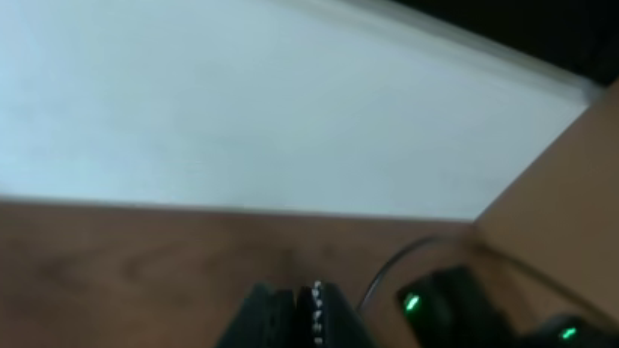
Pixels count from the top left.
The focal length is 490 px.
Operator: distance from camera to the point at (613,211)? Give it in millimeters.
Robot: Close to 909mm.
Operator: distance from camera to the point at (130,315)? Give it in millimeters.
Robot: Close to 583mm.
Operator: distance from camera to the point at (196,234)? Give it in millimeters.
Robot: Close to 721mm.
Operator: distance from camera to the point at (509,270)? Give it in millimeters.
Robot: Close to 1066mm.
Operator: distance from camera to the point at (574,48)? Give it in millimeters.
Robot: Close to 927mm.
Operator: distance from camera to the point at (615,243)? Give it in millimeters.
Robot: Close to 906mm.
